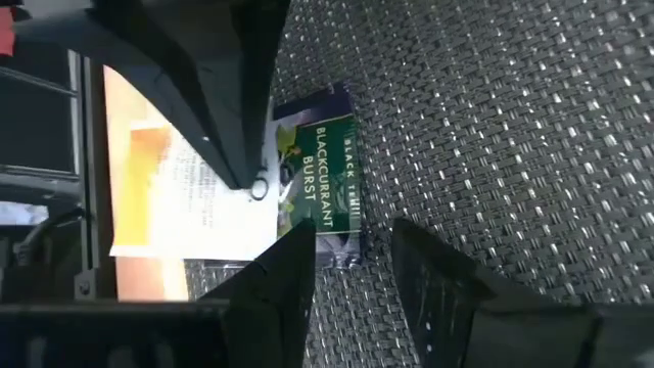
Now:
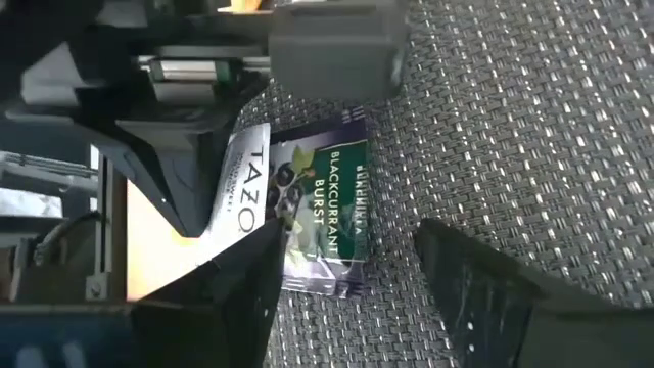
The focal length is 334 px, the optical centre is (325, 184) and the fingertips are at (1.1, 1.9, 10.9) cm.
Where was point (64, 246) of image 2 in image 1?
[49, 245]
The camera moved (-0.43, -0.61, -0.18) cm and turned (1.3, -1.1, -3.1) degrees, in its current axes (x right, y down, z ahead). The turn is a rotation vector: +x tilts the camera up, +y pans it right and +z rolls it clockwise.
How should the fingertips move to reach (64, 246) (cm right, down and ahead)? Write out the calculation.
Match in image 1: (49, 245)
Lens distortion: small
Without the rotation = (49, 245) rotated by (-1.3, 1.1, 3.1) degrees = (56, 237)
Shift in y = 237 − 246 = -9 px, too small to triangulate
Estimated depth ≈ 19.4 cm
Right of the camera ≈ -15.4 cm
Down from the camera ≈ 3.7 cm
From the fingertips = (right, down, depth) − fingertips = (-15.4, 3.7, 19.4) − (1.1, 1.9, 10.9) = (-16.5, 1.8, 8.5) cm
Between the fingers? no
